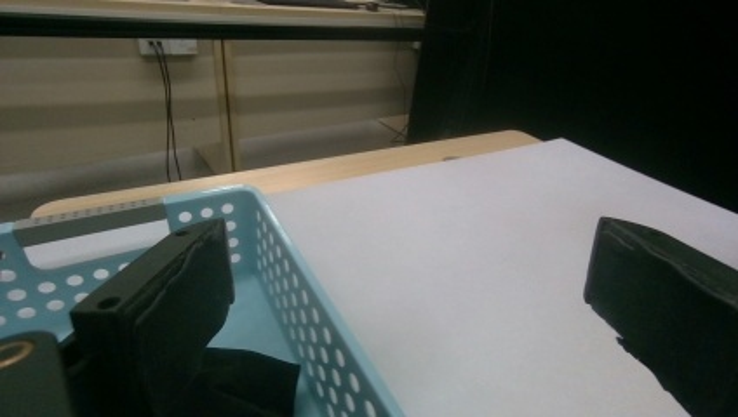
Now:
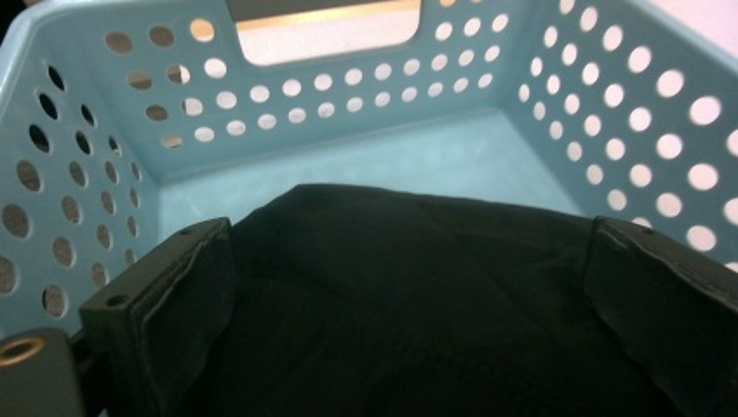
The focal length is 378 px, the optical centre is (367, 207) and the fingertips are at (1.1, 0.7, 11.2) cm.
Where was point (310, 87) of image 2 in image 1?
[90, 278]
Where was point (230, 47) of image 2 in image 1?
[19, 261]
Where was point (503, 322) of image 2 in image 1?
out of view
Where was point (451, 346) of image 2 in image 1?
out of view
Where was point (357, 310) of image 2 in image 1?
out of view
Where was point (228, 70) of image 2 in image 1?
[18, 275]
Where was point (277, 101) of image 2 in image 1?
[63, 290]
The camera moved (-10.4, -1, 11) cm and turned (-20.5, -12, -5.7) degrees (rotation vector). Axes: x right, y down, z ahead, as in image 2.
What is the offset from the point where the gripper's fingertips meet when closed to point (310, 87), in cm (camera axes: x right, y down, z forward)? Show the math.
Same point in image 1: (90, 278)
Lens distortion: small
With the camera's turn undone = (90, 278) rotated by (20.5, 12, 5.7) degrees = (197, 119)
Parallax in x = 197 - 310 = -113 px
Pixels from centre = 197 - 367 = -170 px
Depth = (focal length * move right - pixels from centre * move ahead) / parallax = (378 * (-10.4) - (-170) * 11) / (-113) = (-3931.2 - (-1870)) / (-113) = -2061.2 / (-113) = 18.2 cm
Right of the camera = (x - centre x) * depth / focal length = (310 - 367) * 18.2 / 378 = -2.7 cm
Down from the camera = (y - centre y) * depth / focal length = (87 - 207) * 18.2 / 378 = -5.8 cm
From the fingertips = (right, down, depth) - fingertips = (-2.7, -5.8, 18.2) - (1.1, 0.7, 11.2) = (-3.8, -6.5, 7.0) cm
Is that point where the fingertips would close? no
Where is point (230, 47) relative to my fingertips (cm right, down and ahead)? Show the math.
Same point in image 1: (19, 261)
Lens distortion: small
With the camera's turn undone = (19, 261) rotated by (20.5, 12, 5.7) degrees = (140, 98)
Parallax in x = 140 - 230 = -90 px
Pixels from centre = 140 - 367 = -227 px
Depth = (focal length * move right - pixels from centre * move ahead) / parallax = (378 * (-10.4) - (-227) * 11) / (-90) = (-3931.2 - (-2497)) / (-90) = -1434.2 / (-90) = 15.9 cm
Right of the camera = (x - centre x) * depth / focal length = (230 - 367) * 15.9 / 378 = -5.8 cm
Down from the camera = (y - centre y) * depth / focal length = (47 - 207) * 15.9 / 378 = -6.7 cm
From the fingertips = (right, down, depth) - fingertips = (-5.8, -6.7, 15.9) - (1.1, 0.7, 11.2) = (-6.9, -7.4, 4.7) cm
Is that point where the fingertips would close? no
